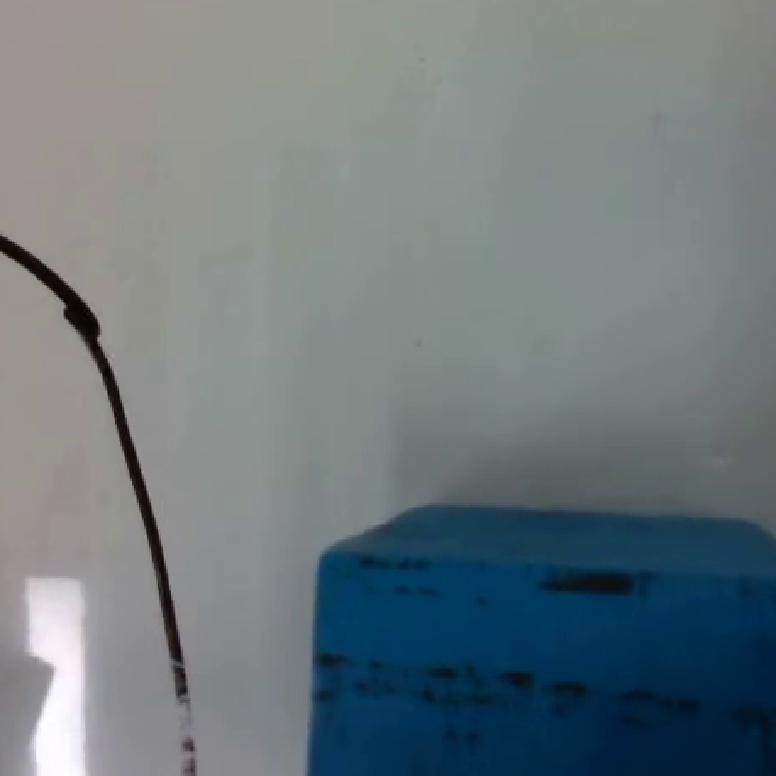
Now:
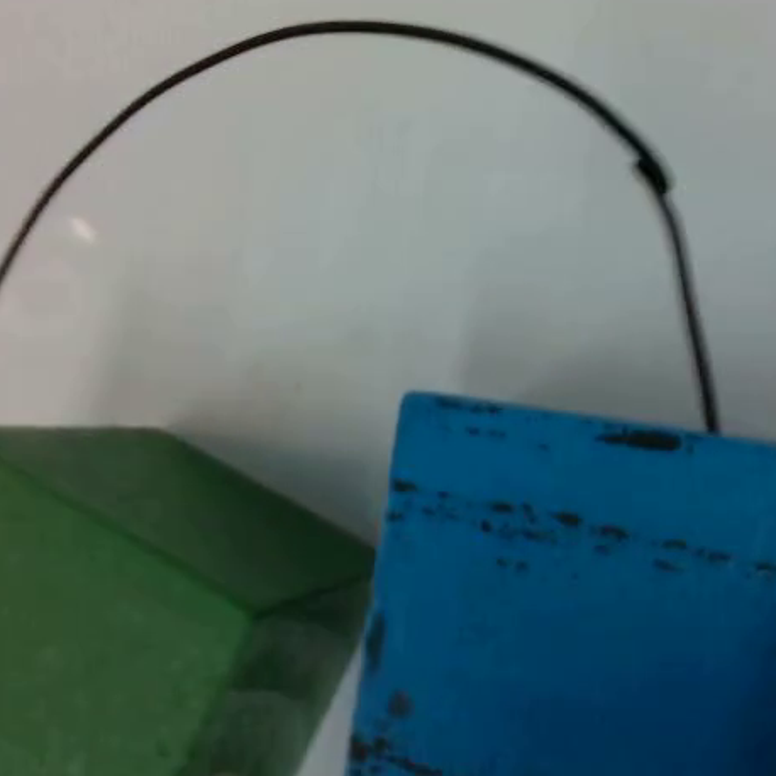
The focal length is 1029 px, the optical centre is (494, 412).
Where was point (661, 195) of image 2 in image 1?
[93, 338]
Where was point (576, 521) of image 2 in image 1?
moved
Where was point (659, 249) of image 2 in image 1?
[98, 394]
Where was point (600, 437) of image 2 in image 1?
moved
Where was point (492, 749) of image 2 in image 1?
out of view
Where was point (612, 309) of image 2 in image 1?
[62, 457]
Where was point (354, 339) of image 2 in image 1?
out of view
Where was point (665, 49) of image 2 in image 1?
[79, 196]
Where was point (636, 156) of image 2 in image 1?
[64, 305]
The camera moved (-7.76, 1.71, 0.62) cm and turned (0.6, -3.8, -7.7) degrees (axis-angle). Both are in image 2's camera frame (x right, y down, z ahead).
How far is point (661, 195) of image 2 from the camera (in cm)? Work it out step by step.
Same point in image 1: (93, 338)
Lens distortion: small
With the camera's turn undone = (93, 338) rotated by (-0.6, 3.8, 7.7) degrees = (182, 303)
Disparity in x = 182 − 661 = -479 px
Pixels from centre = 182 − 494 = -312 px
Depth = (focal length × move right − pixels from centre × move ahead) / disparity = (1029 × (-7.76) − (-312) × 0.62) / (-479) = (-7985.04 − (-193.44)) / (-479) = -7791.6 / (-479) = 16.3 cm
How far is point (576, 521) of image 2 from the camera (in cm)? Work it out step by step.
Same point in image 1: it moved, so can't triangulate
Depth ≈ 11.1 cm
